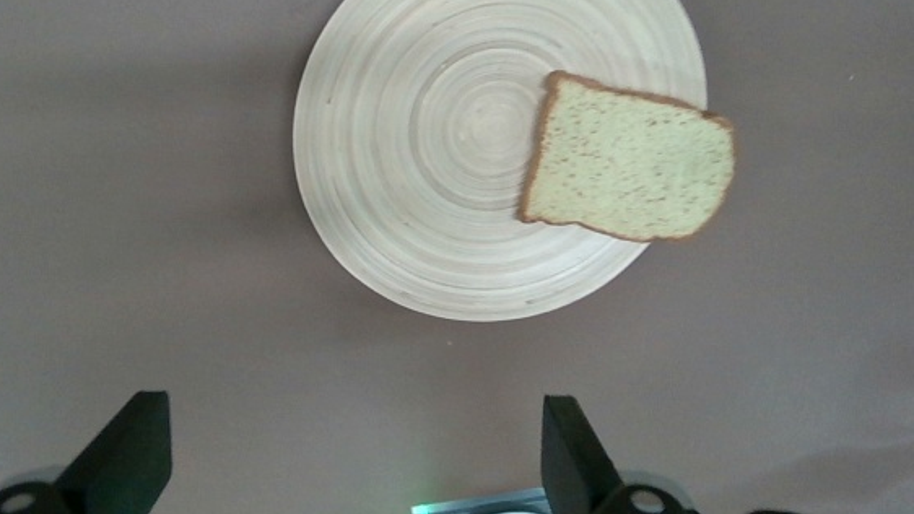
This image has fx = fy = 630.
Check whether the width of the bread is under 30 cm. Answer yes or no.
yes
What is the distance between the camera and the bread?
The depth is 45.8 cm.
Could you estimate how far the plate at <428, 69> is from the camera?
Looks like 44.6 cm.
